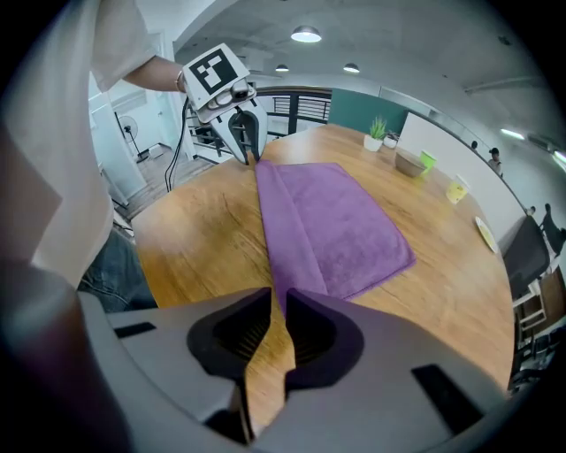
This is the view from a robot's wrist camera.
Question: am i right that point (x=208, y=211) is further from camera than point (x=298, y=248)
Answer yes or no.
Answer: yes

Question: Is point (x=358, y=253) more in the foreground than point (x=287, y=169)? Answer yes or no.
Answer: yes

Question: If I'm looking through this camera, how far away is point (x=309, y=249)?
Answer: approx. 15.7 centimeters

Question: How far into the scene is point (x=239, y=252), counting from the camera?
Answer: approx. 15.7 centimeters

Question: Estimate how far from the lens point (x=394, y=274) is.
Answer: approx. 13.4 centimeters

